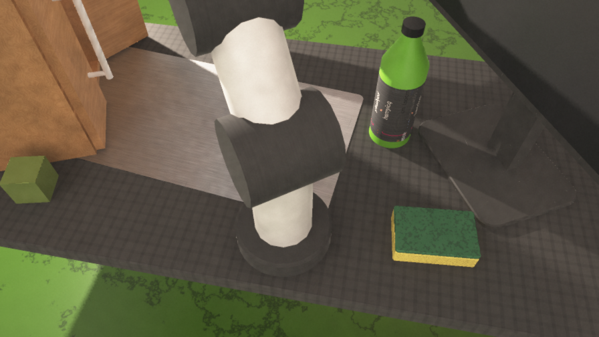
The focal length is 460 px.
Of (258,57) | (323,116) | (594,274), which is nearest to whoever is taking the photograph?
(258,57)

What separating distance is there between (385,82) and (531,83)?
19.1 cm

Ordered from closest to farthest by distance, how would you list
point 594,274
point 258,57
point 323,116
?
point 258,57 → point 323,116 → point 594,274

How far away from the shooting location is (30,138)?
0.69 metres

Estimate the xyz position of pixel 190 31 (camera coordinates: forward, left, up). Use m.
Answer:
(0.424, 0.102, 0.128)

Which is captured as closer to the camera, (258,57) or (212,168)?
(258,57)

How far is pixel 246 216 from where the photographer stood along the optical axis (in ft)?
2.07

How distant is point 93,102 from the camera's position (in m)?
0.73

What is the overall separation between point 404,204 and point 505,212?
144 mm

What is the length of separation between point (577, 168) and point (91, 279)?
1296mm

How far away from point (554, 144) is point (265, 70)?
558 mm

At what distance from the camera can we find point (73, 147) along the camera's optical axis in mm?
721

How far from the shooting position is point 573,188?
0.69 metres

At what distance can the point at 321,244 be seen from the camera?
1.978 ft

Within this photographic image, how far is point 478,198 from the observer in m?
0.68

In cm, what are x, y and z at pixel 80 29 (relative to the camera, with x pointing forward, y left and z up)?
(81.5, 39.2, 24.8)

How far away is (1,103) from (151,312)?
848 millimetres

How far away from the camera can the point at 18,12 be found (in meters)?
0.54

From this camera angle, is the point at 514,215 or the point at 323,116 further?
the point at 514,215

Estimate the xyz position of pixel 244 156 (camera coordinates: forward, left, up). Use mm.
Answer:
(438, 53, 12)

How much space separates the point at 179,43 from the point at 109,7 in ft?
0.47

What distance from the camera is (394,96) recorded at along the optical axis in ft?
2.18
